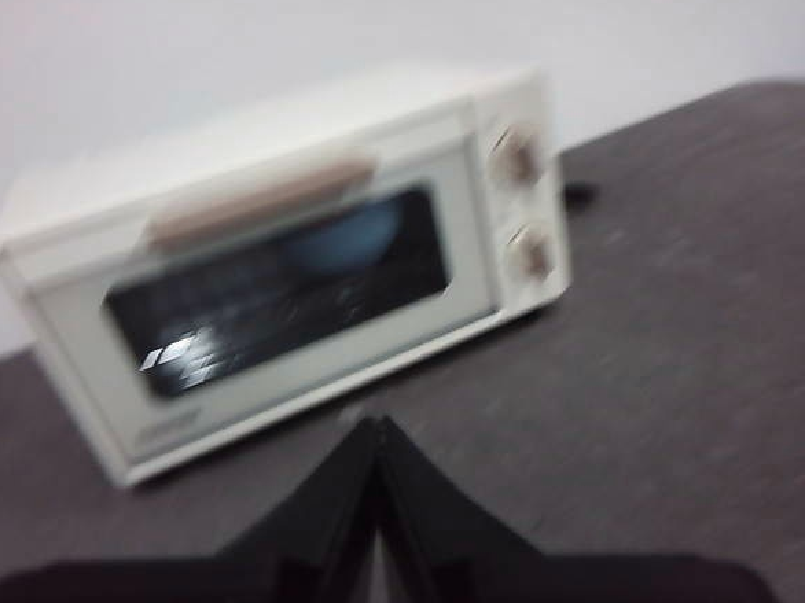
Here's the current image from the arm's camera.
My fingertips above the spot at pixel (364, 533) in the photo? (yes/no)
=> Yes.
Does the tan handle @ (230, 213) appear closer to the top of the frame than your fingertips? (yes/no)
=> Yes.
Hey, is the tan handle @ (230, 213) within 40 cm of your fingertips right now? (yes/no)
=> Yes.
